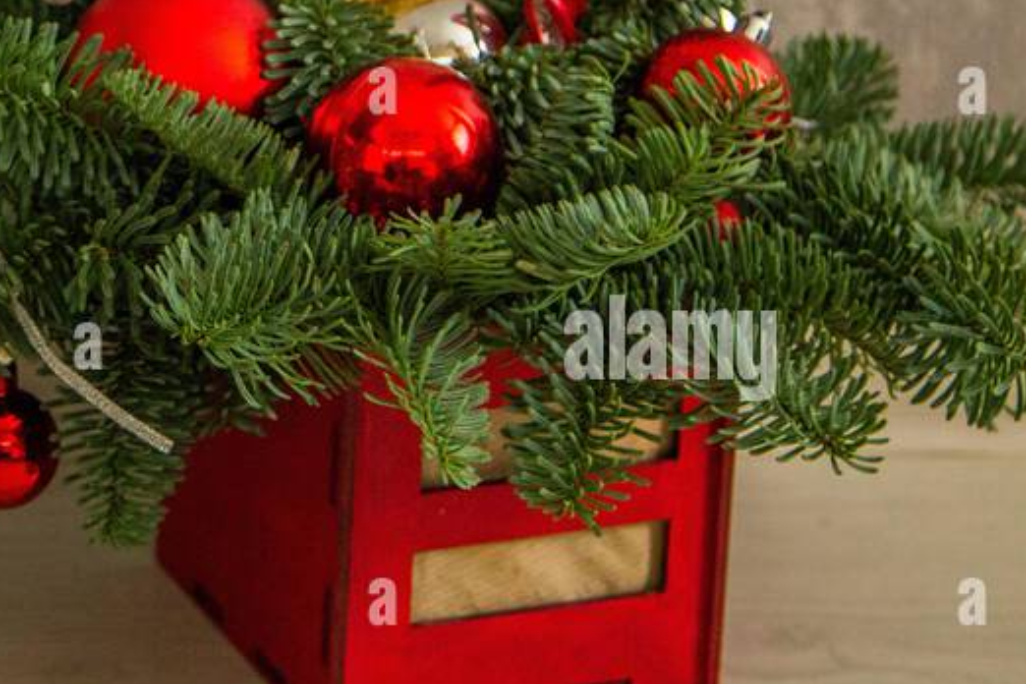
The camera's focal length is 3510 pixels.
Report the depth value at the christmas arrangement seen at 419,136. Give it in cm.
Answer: 94.1 centimetres
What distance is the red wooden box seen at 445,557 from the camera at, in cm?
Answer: 98.6 centimetres
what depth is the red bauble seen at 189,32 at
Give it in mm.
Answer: 989 millimetres
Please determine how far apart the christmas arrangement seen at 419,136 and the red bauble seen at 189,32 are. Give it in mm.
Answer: 82 millimetres
